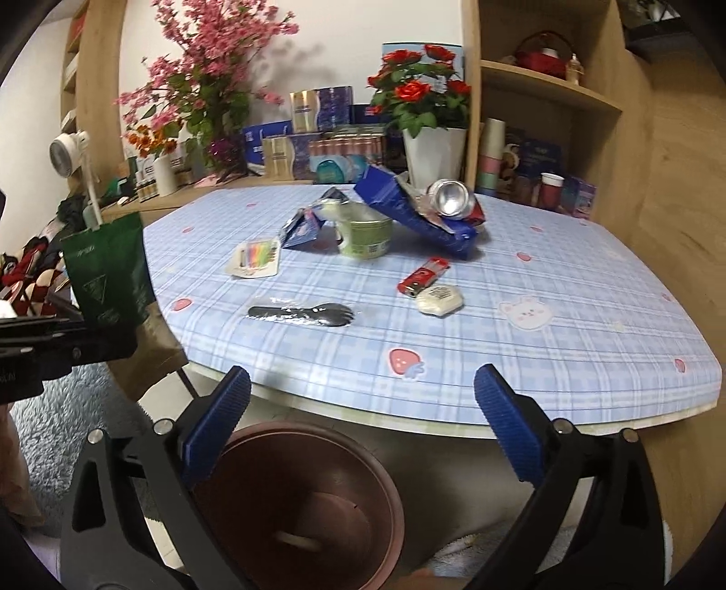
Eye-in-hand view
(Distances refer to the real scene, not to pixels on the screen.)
<question>Kindly provide the distance between pixel <540, 424> and pixel <388, 390>. Reply in plain English.</question>
<answer>144 millimetres</answer>
<question>How far back from the lens is the brown bin at pixel <313, 513>? Reply in plain English.</question>
<answer>It's roughly 401 millimetres from the lens.</answer>
<question>From where this photo was taken, how far away is pixel <302, 474>? Reply in plain English.</question>
<answer>The depth is 405 millimetres.</answer>
